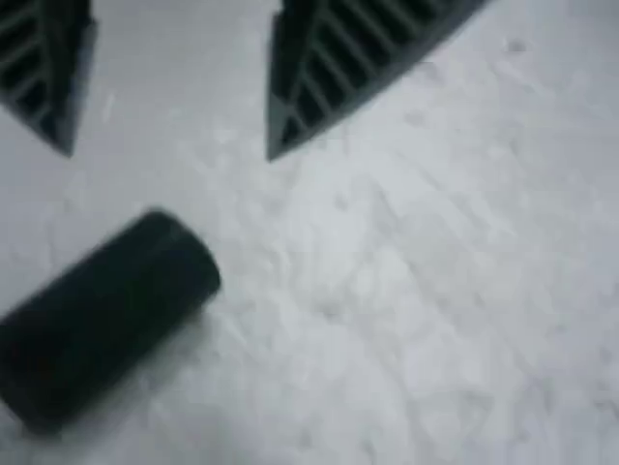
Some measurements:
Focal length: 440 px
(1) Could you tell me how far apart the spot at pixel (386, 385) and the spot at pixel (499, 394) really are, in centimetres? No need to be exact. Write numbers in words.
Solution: five centimetres
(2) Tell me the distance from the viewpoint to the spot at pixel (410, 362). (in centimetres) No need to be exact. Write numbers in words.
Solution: eighteen centimetres
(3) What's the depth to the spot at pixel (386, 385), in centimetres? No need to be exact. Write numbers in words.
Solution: eighteen centimetres
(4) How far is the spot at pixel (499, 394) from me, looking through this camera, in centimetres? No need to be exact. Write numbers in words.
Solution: nineteen centimetres
